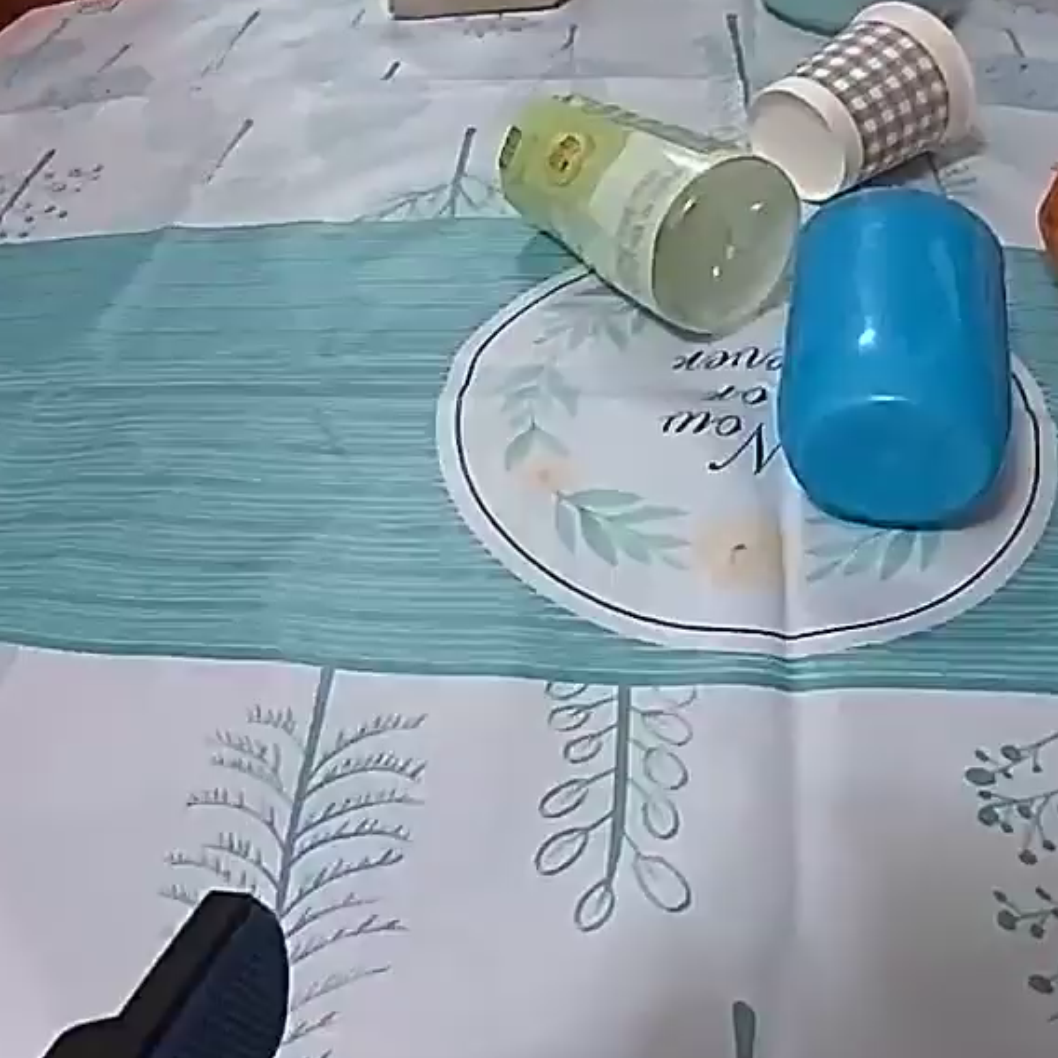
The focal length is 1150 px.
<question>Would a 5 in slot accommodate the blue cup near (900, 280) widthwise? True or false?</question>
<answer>True.</answer>
